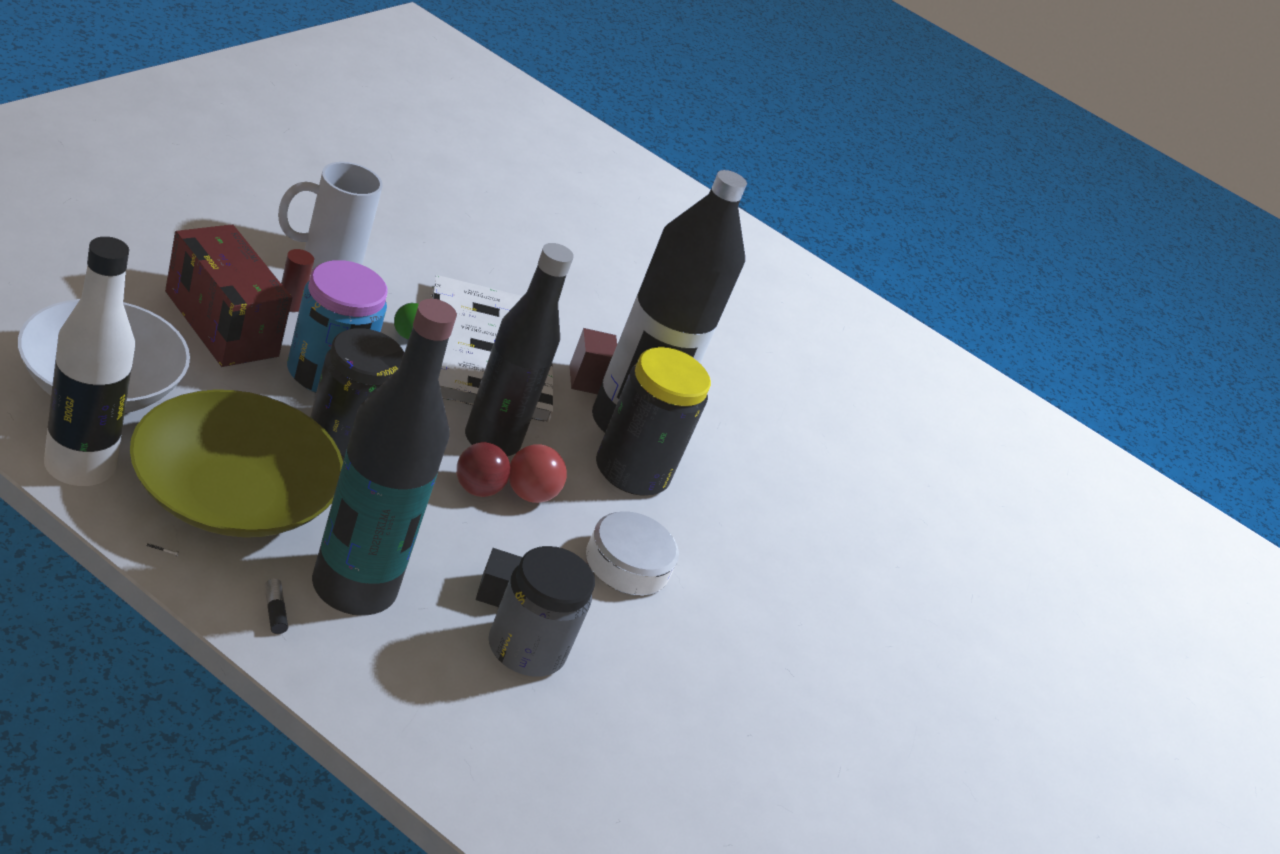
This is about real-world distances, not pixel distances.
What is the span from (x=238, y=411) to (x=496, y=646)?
1.112 ft

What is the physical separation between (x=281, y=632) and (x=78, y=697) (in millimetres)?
1089

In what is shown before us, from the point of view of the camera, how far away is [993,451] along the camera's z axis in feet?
5.94

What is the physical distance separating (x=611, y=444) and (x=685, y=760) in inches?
14.11

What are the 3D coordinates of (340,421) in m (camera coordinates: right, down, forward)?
(-0.280, -0.005, 1.394)

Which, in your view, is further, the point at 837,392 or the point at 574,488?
the point at 837,392

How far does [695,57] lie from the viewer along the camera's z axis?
15.348 ft

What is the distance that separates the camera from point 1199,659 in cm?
162.4

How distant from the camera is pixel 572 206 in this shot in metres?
1.93

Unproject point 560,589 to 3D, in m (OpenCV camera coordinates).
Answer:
(-0.066, 0.135, 1.241)

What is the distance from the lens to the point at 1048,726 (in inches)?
57.46

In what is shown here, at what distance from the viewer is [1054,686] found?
1.51m

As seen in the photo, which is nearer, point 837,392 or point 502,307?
point 502,307

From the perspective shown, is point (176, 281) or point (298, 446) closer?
point (298, 446)

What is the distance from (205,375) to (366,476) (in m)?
0.34

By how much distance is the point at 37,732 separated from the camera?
2100 millimetres

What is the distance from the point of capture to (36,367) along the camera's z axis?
1353 millimetres
